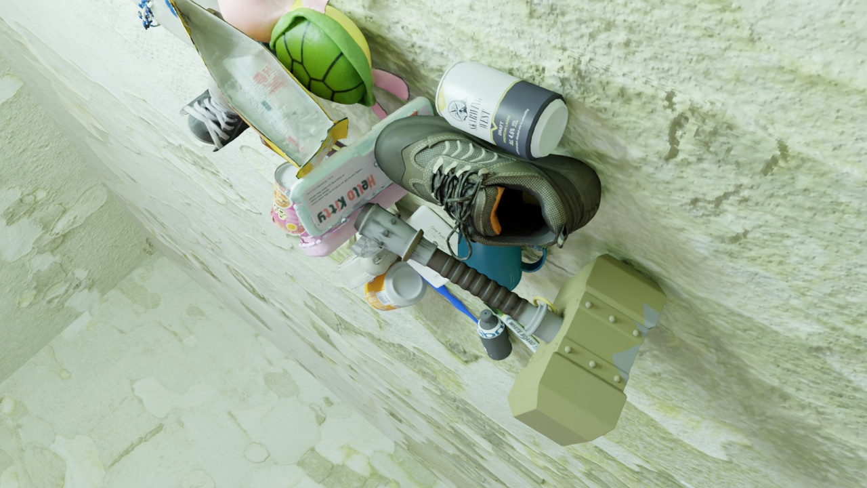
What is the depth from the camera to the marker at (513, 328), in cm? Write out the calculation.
Opposite edges: (489, 308), (534, 352)
Physical span parallel to the image plane ≈ 10.0 cm
Span in the image = sqrt((534 - 489)^2 + (352 - 308)^2) = 63 px
Focal length ≈ 620 px
Depth = focal length * physical span / span in the image = 620 * 10.0 / 63 = 98.4 cm
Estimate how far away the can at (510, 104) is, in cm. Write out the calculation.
Opposite edges: (438, 84), (564, 132)
Physical span parallel to the image plane ≈ 12.7 cm
Span in the image = sqrt((564 - 438)^2 + (132 - 84)^2) = 135 px
Depth = focal length * physical span / span in the image = 620 * 12.7 / 135 = 58.3 cm
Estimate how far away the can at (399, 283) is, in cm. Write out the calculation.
Opposite edges: (373, 307), (419, 273)
Physical span parallel to the image plane ≈ 10.4 cm
Span in the image = sqrt((419 - 373)^2 + (307 - 273)^2) = 57 px
Depth = focal length * physical span / span in the image = 620 * 10.4 / 57 = 113.1 cm
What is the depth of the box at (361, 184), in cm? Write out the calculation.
Opposite edges: (295, 211), (434, 112)
Physical span parallel to the image plane ≈ 19.8 cm
Span in the image = sqrt((434 - 295)^2 + (211 - 112)^2) = 171 px
Depth = focal length * physical span / span in the image = 620 * 19.8 / 171 = 71.8 cm
